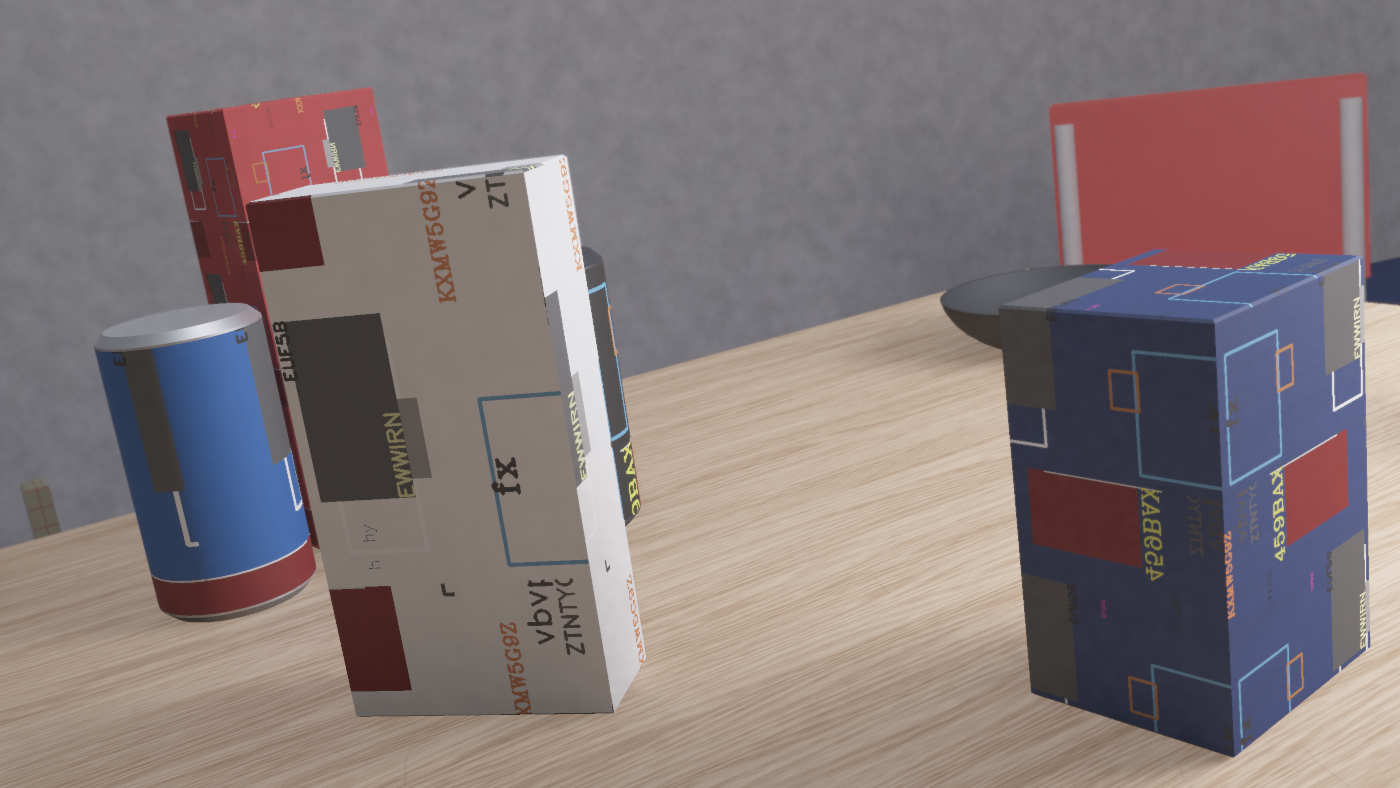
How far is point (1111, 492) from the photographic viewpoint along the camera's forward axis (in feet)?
1.26

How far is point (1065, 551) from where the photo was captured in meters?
0.40

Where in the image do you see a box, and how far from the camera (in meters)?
[454, 438], 0.438 meters

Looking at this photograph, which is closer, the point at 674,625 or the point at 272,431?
the point at 674,625

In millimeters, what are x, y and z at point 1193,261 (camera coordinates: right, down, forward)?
(147, -39, 419)

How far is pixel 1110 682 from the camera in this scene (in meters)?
0.40

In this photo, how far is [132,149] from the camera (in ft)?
10.87

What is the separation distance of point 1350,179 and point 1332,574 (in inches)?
66.27

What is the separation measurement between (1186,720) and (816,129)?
357.2 cm

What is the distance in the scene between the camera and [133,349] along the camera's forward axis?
548mm

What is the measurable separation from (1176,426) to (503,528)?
20.4 cm

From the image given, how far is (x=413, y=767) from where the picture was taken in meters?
0.44

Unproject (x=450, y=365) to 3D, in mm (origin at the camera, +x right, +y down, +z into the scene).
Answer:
(-76, -9, 431)

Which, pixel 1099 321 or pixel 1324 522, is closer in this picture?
pixel 1099 321

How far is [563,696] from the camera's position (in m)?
0.46

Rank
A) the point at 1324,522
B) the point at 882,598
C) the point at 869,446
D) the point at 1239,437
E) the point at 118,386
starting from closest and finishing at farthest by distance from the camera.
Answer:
the point at 1239,437 < the point at 1324,522 < the point at 882,598 < the point at 118,386 < the point at 869,446

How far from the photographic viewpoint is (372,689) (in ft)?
1.54

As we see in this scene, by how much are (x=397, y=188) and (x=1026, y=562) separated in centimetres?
21.7
